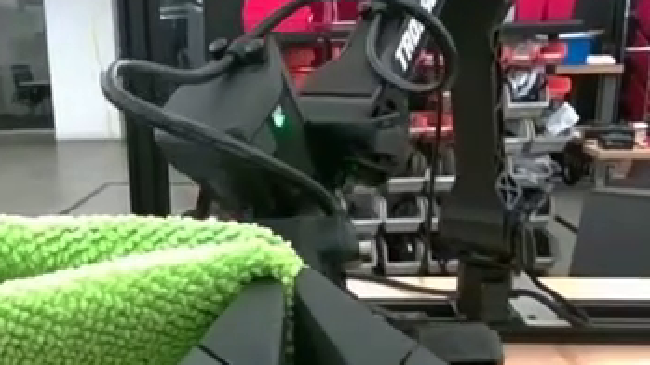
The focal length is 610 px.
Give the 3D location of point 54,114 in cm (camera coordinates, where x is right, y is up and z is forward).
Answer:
(-236.4, 59.9, 499.2)

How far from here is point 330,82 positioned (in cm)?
39.6

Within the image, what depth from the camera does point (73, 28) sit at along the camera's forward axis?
4.939 m

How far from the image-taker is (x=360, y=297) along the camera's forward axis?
0.727 metres

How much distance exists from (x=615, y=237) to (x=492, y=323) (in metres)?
1.614

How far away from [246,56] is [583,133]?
7.635 feet

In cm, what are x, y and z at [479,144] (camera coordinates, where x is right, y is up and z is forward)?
(14.3, 3.6, 60.7)

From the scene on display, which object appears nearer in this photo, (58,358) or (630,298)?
(58,358)

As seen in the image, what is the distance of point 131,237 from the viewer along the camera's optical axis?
0.369 feet

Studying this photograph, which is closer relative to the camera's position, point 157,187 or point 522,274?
point 157,187

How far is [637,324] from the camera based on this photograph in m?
0.685

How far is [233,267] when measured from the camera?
3.93 inches

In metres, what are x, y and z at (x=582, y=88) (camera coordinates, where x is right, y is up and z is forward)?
(1.718, 0.639, 4.457)

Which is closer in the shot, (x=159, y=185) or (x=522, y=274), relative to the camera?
(x=159, y=185)

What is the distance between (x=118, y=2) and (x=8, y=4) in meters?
5.105

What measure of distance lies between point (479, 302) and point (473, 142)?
17.9 cm

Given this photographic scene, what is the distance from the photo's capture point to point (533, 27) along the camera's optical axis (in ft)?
7.469

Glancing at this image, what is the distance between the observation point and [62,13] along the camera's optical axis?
489.8 cm

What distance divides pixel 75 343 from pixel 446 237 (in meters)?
0.589

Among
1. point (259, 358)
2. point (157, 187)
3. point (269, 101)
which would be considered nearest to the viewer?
point (259, 358)

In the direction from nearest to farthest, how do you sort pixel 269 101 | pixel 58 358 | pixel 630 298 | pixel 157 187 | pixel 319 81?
pixel 58 358 → pixel 269 101 → pixel 319 81 → pixel 157 187 → pixel 630 298

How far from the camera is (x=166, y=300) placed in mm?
96

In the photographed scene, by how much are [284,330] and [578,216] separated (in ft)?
7.537
